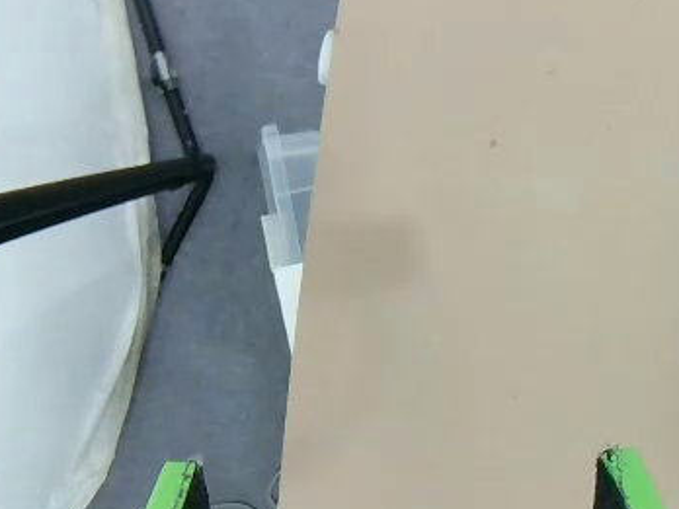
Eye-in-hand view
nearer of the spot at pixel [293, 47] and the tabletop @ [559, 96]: the tabletop @ [559, 96]
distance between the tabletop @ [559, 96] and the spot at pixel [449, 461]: 181 mm
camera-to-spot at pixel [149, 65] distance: 1186 mm
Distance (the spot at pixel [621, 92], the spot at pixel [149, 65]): 1038 mm
